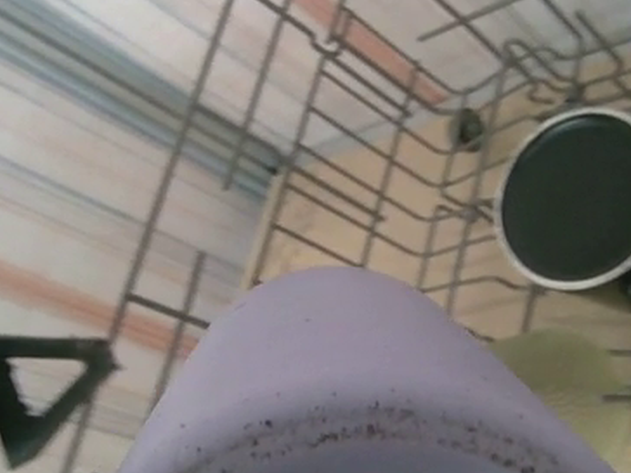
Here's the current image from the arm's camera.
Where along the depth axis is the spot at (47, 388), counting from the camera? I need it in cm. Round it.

74 cm

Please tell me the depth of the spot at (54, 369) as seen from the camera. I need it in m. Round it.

0.74 m

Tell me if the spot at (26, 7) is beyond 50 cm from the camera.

Yep

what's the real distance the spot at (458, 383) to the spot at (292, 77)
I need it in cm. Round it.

69 cm

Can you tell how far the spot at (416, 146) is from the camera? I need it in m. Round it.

0.64 m

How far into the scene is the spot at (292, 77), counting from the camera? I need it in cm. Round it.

72 cm

